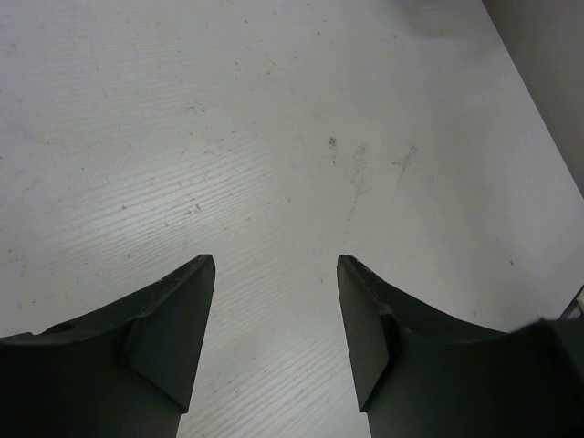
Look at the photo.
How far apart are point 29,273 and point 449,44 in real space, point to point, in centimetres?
approximately 47.7 centimeters

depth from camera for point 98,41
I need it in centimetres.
approximately 22.3 centimeters

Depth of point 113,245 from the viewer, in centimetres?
approximately 19.9 centimeters

